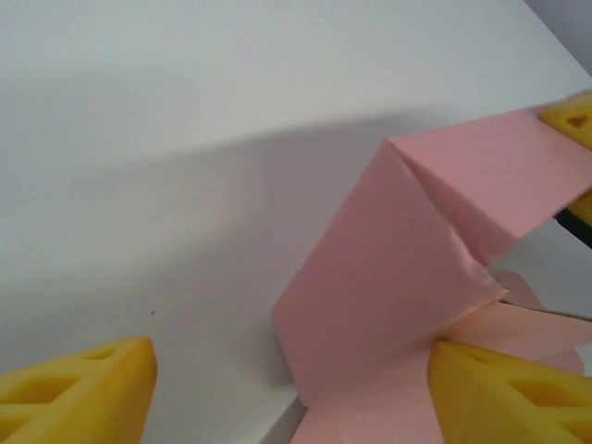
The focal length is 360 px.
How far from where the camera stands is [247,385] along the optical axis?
0.520 ft

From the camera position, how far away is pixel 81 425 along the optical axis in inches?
2.44

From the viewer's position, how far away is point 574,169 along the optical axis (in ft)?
0.37

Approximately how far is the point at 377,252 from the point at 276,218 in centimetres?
11.6

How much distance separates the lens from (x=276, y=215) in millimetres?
204

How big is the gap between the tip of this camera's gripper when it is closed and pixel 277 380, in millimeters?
81

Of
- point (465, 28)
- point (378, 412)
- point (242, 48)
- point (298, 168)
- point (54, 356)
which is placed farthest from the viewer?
point (465, 28)

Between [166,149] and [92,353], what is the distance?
135 mm

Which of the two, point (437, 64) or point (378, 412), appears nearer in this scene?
point (378, 412)

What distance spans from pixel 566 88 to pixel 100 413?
63.4cm

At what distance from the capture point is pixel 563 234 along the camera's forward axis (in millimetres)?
324

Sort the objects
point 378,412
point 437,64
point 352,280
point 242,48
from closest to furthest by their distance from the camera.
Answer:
point 352,280
point 378,412
point 242,48
point 437,64

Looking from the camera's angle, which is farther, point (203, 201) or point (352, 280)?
point (203, 201)

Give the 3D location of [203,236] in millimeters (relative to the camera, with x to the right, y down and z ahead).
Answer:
(-45, 7, 181)

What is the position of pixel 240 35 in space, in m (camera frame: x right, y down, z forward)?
(-0.038, -0.134, 0.260)

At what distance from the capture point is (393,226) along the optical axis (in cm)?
8.6

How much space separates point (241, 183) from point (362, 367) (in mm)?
127

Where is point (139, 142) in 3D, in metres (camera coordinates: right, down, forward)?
(-0.080, -0.041, 0.189)

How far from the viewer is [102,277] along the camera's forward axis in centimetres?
15.3

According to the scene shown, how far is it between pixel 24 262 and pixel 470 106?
1.238ft

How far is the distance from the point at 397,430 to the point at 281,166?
0.504 ft

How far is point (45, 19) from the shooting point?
0.649 ft

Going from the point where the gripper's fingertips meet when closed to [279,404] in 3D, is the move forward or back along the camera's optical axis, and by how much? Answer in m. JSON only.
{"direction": "forward", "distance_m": 0.067}

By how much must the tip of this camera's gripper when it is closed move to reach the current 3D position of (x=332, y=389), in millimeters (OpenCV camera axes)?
(11, 22, 28)

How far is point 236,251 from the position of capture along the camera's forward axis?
7.27 inches

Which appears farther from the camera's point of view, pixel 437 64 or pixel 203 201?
pixel 437 64

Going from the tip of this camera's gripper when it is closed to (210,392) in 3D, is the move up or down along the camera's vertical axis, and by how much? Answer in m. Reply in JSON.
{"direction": "down", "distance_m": 0.037}
